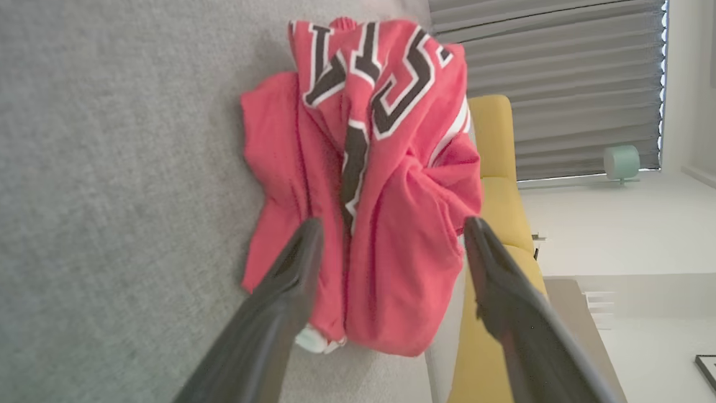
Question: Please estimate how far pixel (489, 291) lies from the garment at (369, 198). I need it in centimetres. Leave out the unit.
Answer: 7.5

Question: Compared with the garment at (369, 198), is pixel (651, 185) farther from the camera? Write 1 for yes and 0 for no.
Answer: 1

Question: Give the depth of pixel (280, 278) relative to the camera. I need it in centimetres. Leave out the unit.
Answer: 8.4

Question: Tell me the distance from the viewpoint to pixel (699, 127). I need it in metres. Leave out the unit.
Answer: 2.313

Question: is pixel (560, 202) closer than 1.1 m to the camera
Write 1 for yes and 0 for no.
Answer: 0

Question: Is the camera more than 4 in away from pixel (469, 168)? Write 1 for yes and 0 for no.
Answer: 1

